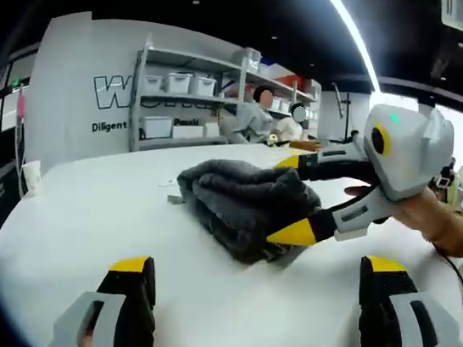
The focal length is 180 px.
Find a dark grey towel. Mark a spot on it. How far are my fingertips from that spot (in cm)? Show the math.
Where the fingertips would meet: at (252, 249), depth ≈ 12.4 cm
Dark grey towel: at (242, 201), depth ≈ 19.9 cm
Forward = object depth - fingertip depth = 19.9 - 12.4 = 7.5 cm
Right of the fingertips ≈ -1.3 cm
Down from the fingertips ≈ -2.7 cm
Straight-line distance = sqrt(forward^2 + right^2 + down^2) = sqrt(7.5^2 + (-1.3)^2 + (-2.7)^2) = 8.1 cm
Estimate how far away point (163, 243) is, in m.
0.188
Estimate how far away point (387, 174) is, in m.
0.122
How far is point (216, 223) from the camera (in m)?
0.203
